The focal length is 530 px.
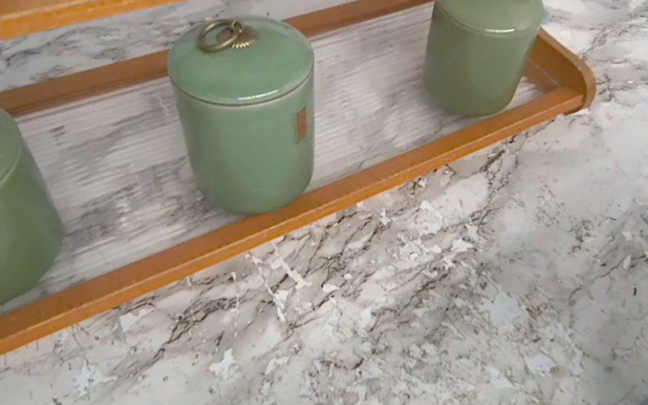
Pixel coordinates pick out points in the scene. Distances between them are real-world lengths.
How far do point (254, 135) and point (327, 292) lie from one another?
0.332ft

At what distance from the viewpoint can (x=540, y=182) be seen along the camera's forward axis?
385mm

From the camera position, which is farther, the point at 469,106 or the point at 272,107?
the point at 469,106

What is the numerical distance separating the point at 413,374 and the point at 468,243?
94mm

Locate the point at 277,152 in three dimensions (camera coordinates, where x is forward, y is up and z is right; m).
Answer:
(0.303, 0.027, -0.024)

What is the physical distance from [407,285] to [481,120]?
13.8 cm

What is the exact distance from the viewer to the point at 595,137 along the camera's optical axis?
414 millimetres

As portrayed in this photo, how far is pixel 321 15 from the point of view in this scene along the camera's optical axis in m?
0.468

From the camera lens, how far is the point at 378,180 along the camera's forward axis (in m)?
0.350

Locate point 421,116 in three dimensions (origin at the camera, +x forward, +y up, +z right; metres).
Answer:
(0.410, 0.063, 0.078)

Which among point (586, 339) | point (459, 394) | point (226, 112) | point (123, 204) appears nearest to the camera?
point (226, 112)

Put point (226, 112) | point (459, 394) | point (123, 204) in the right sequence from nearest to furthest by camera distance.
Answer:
point (226, 112) < point (459, 394) < point (123, 204)

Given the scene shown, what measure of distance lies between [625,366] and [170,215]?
287 mm

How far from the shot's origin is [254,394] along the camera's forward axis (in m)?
0.292

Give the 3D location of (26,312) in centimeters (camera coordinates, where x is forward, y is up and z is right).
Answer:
(29.0, -5.2, -15.2)

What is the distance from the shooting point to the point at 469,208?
36.8 centimetres

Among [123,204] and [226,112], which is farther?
[123,204]

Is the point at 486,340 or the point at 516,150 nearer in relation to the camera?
the point at 486,340

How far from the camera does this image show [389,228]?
1.168 feet

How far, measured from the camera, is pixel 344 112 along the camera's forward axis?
41.4 cm

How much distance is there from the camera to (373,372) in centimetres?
30.0

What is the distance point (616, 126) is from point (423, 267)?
22.0cm

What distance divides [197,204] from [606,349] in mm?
266
